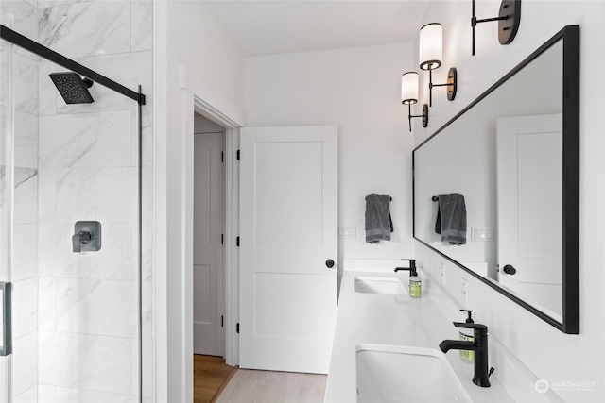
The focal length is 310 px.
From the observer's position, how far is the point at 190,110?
1719 mm

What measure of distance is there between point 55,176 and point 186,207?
61 cm

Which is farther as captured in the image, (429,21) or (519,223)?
(429,21)

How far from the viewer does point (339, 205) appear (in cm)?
258

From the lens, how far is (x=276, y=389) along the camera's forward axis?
2.27m

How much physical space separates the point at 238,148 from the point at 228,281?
3.72 ft

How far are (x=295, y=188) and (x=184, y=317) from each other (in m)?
1.26

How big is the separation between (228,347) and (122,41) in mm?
2334

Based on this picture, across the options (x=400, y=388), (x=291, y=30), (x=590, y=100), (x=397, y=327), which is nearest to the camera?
(x=590, y=100)

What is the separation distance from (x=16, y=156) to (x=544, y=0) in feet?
6.19

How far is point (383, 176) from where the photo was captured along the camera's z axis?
8.26 feet

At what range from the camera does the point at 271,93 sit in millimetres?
2682

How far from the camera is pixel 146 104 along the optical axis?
1.53 metres

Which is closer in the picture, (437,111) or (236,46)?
(437,111)

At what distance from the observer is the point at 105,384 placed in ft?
5.00

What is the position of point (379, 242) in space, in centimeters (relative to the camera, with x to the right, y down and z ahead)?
(62, 33, 250)

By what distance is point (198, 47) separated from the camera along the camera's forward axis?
186 centimetres

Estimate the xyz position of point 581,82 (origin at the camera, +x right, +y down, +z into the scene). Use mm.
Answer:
(586, -250, 649)

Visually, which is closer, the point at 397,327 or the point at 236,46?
the point at 397,327

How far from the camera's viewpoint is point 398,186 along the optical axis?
2496 mm

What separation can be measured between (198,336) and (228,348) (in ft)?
1.32

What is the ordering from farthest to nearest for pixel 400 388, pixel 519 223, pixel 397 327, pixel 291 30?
pixel 291 30 > pixel 397 327 > pixel 400 388 > pixel 519 223

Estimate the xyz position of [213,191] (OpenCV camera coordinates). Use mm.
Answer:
(-815, -95, 2820)
